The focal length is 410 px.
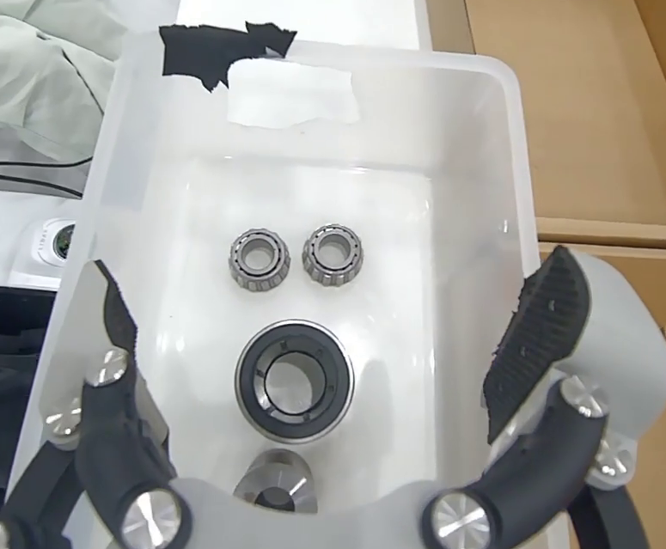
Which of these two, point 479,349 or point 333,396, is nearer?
point 333,396

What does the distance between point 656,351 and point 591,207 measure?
9.81 inches

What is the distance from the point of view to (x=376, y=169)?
0.938 feet

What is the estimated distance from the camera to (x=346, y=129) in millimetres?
250

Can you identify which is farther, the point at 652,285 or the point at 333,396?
the point at 652,285

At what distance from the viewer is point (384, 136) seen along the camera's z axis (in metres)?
0.26

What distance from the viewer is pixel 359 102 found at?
0.23 m

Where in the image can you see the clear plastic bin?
[511,148]

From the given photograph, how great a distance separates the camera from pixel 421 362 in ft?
0.84

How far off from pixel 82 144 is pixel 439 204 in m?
0.51

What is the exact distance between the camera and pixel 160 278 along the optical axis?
25.7 cm

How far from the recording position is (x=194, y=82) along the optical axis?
0.21m

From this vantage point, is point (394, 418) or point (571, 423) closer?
point (571, 423)

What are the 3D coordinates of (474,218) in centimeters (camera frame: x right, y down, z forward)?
(7.6, -3.0, 22.6)

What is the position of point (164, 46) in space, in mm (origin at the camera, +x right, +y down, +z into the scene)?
(-86, -114, 194)

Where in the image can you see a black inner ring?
(295, 382)

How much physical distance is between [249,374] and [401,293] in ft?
0.38

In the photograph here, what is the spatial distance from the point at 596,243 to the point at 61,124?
23.96 inches

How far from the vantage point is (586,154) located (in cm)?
29.8
